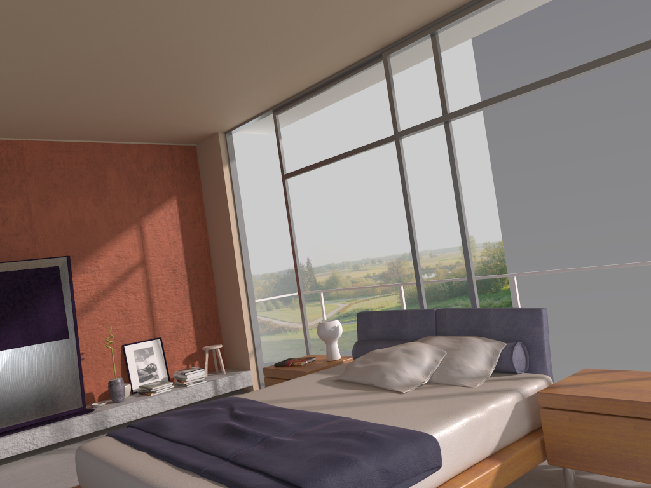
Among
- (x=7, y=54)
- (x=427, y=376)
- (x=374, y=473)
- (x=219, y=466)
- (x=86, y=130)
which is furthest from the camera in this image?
(x=86, y=130)

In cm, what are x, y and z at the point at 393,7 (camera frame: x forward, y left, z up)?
(406, -49, 170)

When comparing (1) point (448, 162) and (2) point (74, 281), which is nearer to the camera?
(2) point (74, 281)

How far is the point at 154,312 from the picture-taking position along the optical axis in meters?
6.63

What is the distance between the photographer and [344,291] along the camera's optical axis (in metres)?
23.7

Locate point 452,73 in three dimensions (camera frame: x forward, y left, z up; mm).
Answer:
(24059, -5439, 7284)

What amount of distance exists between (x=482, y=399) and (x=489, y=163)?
22.2 m

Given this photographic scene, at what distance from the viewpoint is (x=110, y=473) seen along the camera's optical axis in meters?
2.77

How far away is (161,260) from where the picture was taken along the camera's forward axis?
6769 mm

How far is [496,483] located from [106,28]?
3612 millimetres

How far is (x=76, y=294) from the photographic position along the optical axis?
610 centimetres

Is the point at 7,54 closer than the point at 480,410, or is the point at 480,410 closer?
the point at 480,410

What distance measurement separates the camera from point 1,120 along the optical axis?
527cm

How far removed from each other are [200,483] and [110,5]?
2816 mm

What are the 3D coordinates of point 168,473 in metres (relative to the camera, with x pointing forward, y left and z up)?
(2.54, 0.71, -1.03)

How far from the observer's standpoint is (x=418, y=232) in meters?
23.8

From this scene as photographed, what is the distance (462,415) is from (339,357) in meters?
2.17

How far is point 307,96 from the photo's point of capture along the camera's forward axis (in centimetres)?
571

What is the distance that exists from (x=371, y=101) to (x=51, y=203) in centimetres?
1940

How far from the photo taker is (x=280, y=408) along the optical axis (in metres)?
3.39

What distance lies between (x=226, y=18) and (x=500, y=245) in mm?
21572

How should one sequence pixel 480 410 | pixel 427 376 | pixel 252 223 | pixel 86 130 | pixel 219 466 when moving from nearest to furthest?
pixel 219 466, pixel 480 410, pixel 427 376, pixel 86 130, pixel 252 223

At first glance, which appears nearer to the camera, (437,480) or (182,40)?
(437,480)
